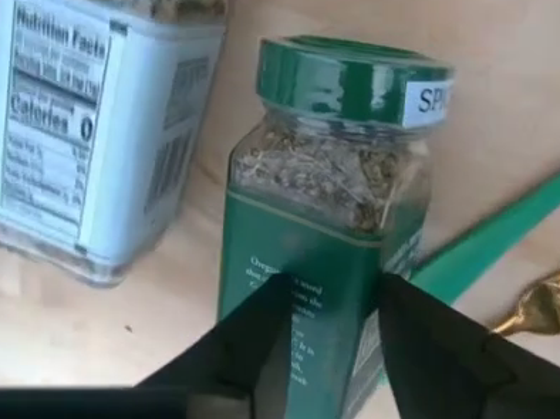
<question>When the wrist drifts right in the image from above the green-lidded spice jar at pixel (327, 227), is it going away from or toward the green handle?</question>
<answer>Toward</answer>
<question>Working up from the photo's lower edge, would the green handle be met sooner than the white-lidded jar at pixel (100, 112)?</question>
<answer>Yes</answer>
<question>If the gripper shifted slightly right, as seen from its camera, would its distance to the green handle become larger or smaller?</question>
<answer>Smaller</answer>
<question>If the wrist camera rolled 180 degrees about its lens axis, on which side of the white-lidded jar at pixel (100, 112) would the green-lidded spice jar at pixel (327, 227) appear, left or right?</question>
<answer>Left</answer>
